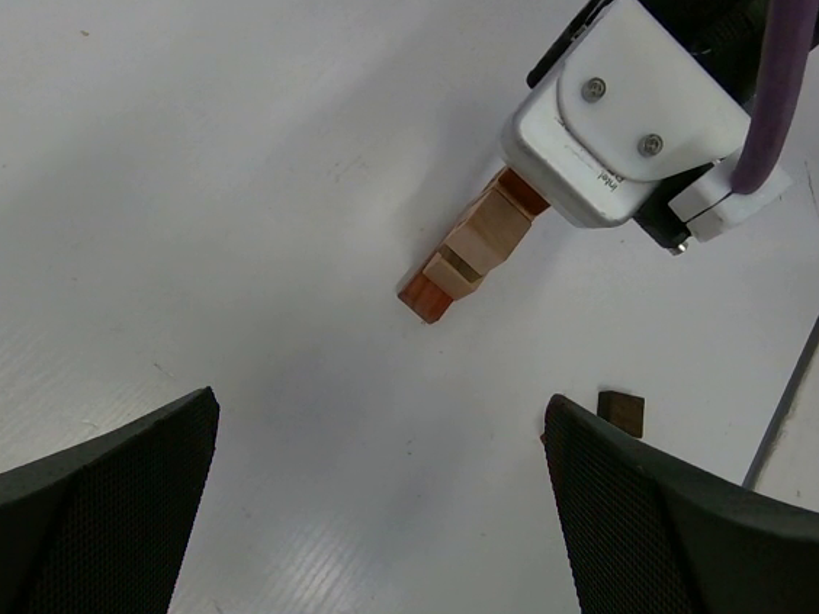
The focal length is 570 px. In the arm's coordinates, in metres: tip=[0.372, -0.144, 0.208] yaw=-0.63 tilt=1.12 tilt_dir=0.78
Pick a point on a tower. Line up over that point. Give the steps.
Tower: at (469, 253)
Spot straight below the gripper: (288, 433)
Error right in the image ~ 0.086 m
Error up in the image ~ 0.096 m
Image right, in the arm's axes = (cos(yaw), sin(yaw)) = (cos(-0.63), sin(-0.63)) = (0.808, -0.589)
Image up, in the arm's axes = (-sin(yaw), cos(yaw)) = (0.589, 0.808)
Move = error right * image right + error up * image up = 0.086 * (0.808, -0.589) + 0.096 * (0.589, 0.808) = (0.126, 0.027) m
New position = tip + move = (0.372, -0.144) + (0.126, 0.027) = (0.498, -0.117) m
Distance to move = sqrt(0.126**2 + 0.027**2) = 0.129 m
Already lined up (within 0.02 m)? 0.129 >= 0.02, so no
